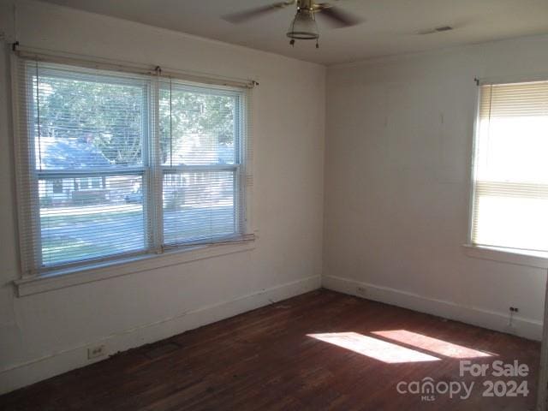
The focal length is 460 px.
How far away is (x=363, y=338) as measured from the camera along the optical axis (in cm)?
389

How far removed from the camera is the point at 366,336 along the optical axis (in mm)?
3930

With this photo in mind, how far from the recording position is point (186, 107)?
3.86 meters

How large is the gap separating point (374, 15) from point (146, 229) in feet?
7.72

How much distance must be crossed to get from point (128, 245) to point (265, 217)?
59.5 inches

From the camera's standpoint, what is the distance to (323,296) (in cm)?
502

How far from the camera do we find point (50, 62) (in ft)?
9.96

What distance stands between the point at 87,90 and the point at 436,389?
3171 millimetres

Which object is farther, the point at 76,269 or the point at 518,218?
the point at 518,218

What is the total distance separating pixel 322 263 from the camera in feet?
17.6

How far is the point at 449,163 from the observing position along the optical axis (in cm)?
427

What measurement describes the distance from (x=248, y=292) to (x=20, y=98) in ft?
8.62

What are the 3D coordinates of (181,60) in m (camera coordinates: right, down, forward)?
(-0.76, -1.20, 3.78)

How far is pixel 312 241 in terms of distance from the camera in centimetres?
524

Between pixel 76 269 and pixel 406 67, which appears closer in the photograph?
pixel 76 269

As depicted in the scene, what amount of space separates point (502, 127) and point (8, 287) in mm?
4004

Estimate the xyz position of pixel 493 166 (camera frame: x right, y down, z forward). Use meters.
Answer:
(1.93, -0.34, 4.02)

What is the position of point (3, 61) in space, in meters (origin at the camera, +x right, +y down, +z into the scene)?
(-1.68, -0.90, 2.85)

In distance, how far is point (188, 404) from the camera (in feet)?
9.41

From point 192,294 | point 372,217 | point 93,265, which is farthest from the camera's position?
point 372,217

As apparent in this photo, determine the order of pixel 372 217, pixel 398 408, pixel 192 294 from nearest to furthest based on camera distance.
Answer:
pixel 398 408 → pixel 192 294 → pixel 372 217

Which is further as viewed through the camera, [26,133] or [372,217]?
[372,217]

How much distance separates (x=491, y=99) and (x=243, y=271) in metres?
2.75
